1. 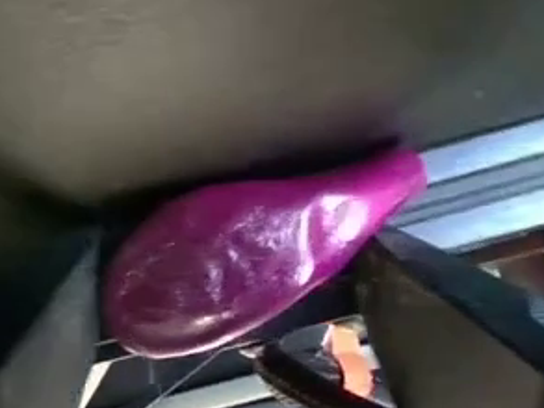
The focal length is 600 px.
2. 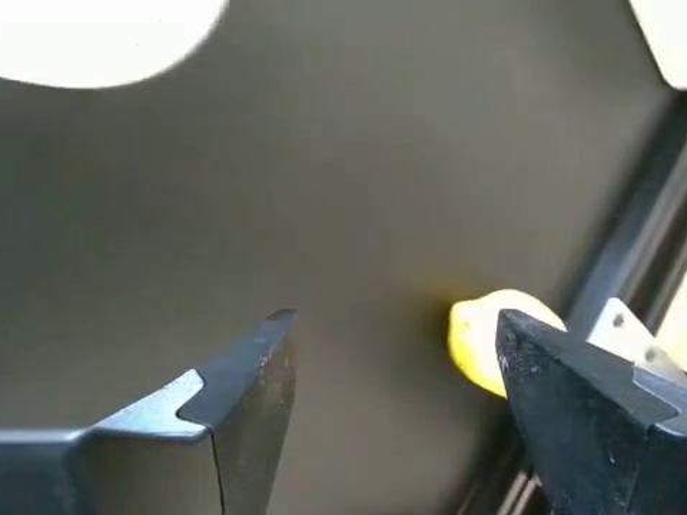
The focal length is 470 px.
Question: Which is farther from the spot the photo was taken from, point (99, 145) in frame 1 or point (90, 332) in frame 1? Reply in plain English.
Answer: Of point (99, 145) in frame 1 and point (90, 332) in frame 1, the one farther from the camera is point (90, 332) in frame 1.

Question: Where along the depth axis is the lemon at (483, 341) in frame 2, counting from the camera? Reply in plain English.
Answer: The distance from the camera to the lemon at (483, 341) in frame 2 is 21.3 centimetres.

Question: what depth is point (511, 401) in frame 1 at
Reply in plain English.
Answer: From where the picture was taken, point (511, 401) in frame 1 is about 7.1 centimetres away.

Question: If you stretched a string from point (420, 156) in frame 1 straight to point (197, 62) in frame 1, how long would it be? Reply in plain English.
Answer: The distance separating point (420, 156) in frame 1 and point (197, 62) in frame 1 is roughly 5.8 centimetres.

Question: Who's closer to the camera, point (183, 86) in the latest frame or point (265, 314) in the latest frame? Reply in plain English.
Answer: When point (183, 86) in the latest frame and point (265, 314) in the latest frame are compared by distance to the camera, the closer is point (183, 86) in the latest frame.

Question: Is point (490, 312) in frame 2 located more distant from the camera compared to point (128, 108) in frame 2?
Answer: Yes

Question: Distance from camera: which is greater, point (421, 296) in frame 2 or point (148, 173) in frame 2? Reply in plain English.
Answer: Out of point (421, 296) in frame 2 and point (148, 173) in frame 2, the one further from the camera is point (421, 296) in frame 2.

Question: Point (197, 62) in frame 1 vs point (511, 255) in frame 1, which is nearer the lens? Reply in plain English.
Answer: Looking at point (197, 62) in frame 1 and point (511, 255) in frame 1, what sits nearer the lens is point (197, 62) in frame 1.

